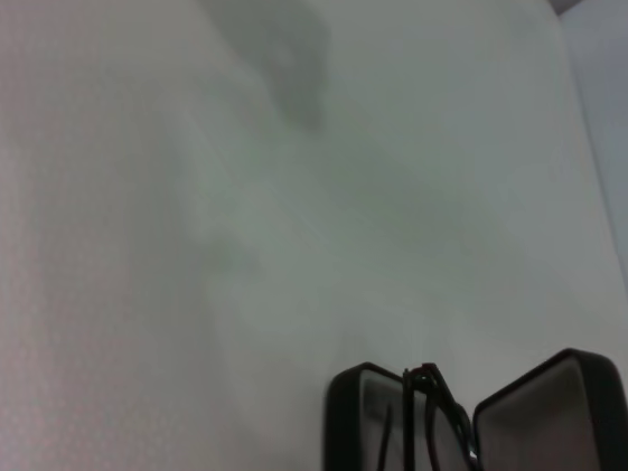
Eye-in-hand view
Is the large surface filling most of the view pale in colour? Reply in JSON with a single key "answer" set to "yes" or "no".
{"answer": "yes"}
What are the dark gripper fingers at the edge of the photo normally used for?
They are used for grasping and holding objects.
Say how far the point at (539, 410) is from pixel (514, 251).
171 mm
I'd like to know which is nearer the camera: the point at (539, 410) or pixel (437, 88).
The point at (539, 410)
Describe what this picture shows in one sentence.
A blurry view of a pale, mostly bare surface with soft shadows, with dark gripper parts and black cable-like strands at the bottom edge.
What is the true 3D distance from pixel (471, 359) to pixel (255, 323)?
131 mm
